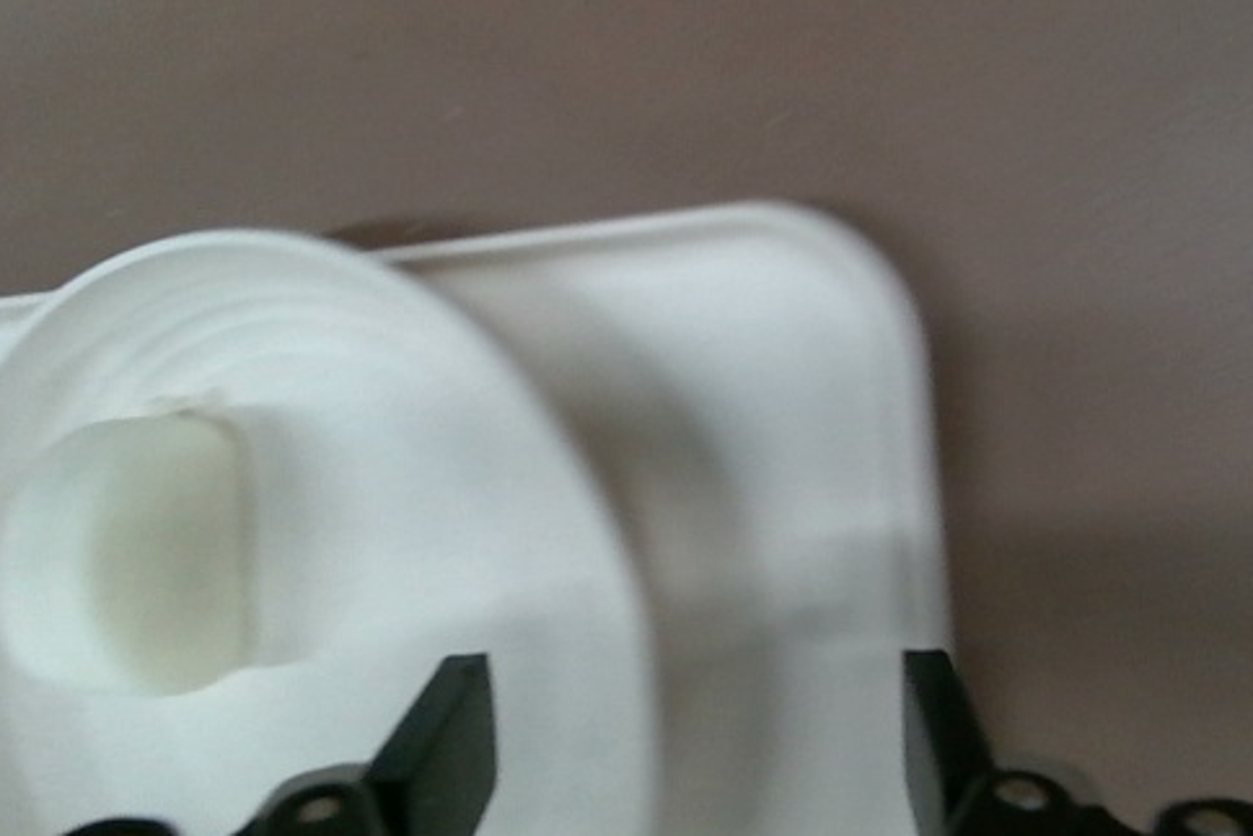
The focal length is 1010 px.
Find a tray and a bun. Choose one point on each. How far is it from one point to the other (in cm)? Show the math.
Tray: at (809, 379), depth ~ 20.2 cm
Bun: at (151, 552), depth ~ 20.9 cm
Difference across the image ~ 14.3 cm
Depth difference = 20.9 - 20.2 = 0.7 cm
Distance = sqrt(difference across the image**2 + depth difference**2) = sqrt(14.3**2 + 0.7**2) = 14.3 cm
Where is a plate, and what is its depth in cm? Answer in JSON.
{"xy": [366, 451], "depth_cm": 23.2}
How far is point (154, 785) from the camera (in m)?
0.245
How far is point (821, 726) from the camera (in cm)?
20.3
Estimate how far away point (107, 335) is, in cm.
23.1
